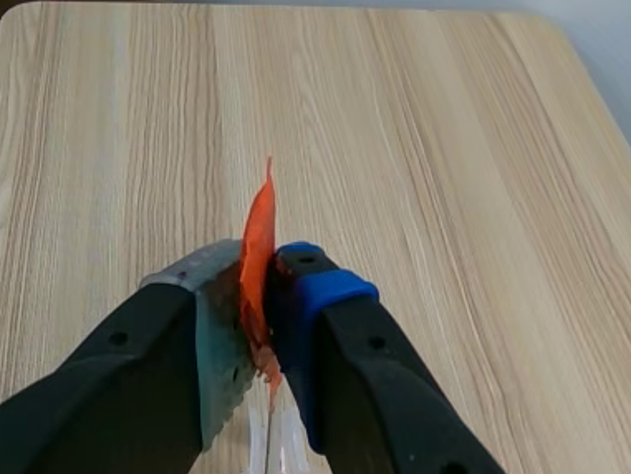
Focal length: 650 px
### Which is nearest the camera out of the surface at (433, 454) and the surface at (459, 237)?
the surface at (433, 454)

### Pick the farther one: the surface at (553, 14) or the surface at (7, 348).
the surface at (553, 14)

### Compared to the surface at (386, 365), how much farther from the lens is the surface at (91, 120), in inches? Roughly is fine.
roughly 19 inches

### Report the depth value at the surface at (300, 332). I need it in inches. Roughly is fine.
roughly 4 inches

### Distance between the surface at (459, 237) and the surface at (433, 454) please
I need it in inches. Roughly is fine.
roughly 19 inches

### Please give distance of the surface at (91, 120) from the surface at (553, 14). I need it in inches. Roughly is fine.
roughly 20 inches

